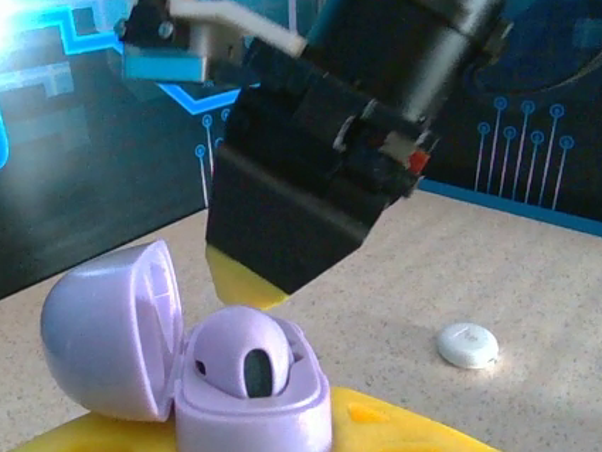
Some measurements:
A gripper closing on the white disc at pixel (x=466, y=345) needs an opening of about 5.0 cm.
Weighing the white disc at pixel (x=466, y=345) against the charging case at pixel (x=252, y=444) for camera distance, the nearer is the charging case.
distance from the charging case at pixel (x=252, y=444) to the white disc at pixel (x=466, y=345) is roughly 45.4 cm
